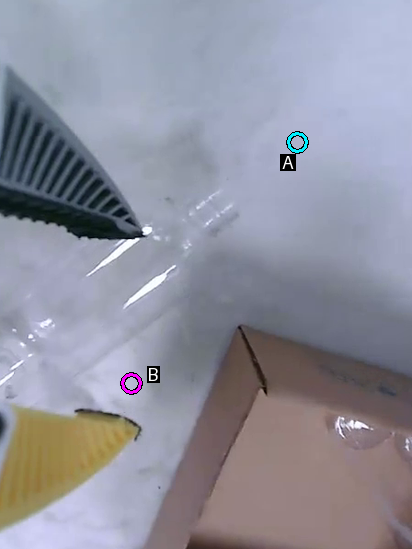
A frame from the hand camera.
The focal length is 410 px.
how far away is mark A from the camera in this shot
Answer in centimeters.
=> about 17.0cm
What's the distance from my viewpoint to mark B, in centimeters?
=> about 19.3cm
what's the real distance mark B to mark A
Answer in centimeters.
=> about 12.9cm
